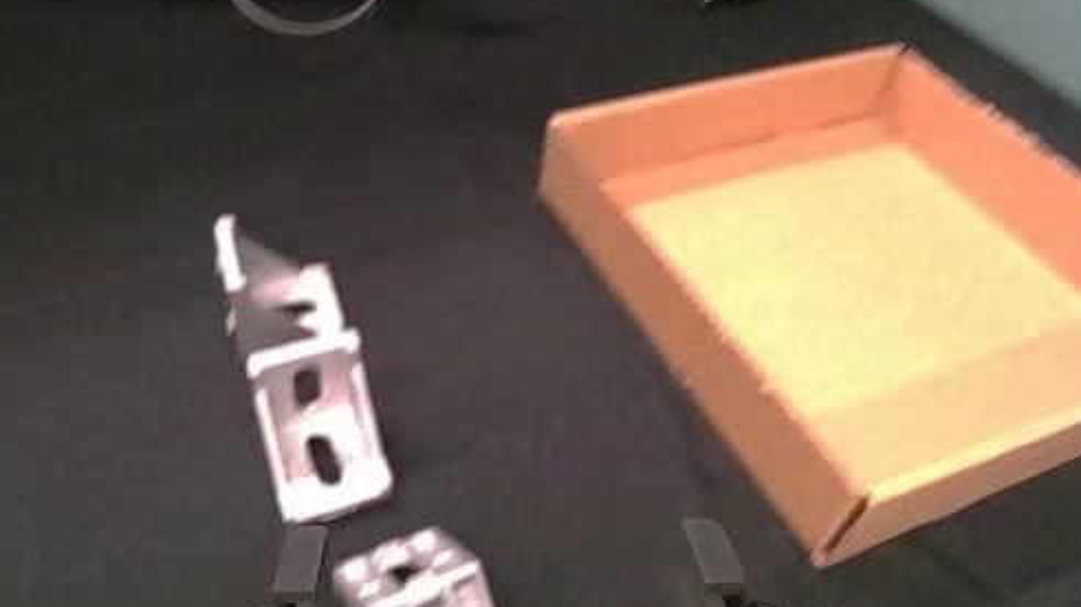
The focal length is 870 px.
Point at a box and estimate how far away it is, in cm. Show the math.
Position in the image: (888, 291)
Edges: (743, 75), (1037, 471)
Size in pixels = sqrt((1037 - 743)^2 + (471 - 75)^2) = 493 px
True size: about 20.5 cm
Depth = focal length * true size / size in pixels = 870 * 20.5 / 493 = 36.2 cm
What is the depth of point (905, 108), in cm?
42.9
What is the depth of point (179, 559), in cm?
26.6
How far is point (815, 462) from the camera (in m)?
0.261
